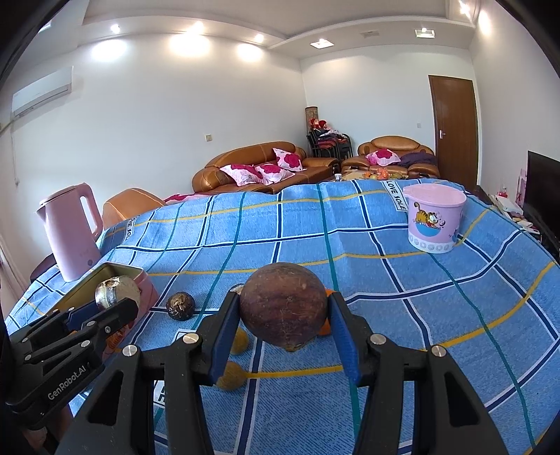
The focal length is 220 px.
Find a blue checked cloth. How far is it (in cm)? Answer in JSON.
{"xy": [212, 244], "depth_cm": 37.4}
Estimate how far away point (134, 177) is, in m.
1.859
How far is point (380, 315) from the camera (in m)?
0.186
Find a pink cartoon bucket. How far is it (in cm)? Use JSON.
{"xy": [434, 206], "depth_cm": 22.8}
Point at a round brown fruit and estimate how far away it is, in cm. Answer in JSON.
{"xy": [282, 302], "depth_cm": 10.1}
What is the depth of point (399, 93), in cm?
276.8
